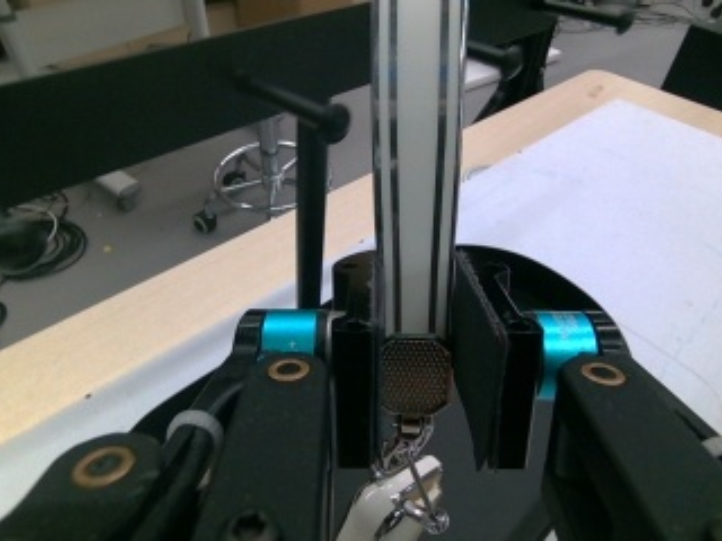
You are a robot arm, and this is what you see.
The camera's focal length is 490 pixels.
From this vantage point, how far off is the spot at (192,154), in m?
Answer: 1.702 meters
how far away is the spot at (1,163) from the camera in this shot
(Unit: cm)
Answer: 10.5 centimeters
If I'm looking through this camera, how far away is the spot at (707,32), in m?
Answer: 1.793 meters
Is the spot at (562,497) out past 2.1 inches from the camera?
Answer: yep
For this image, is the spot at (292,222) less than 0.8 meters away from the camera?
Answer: yep
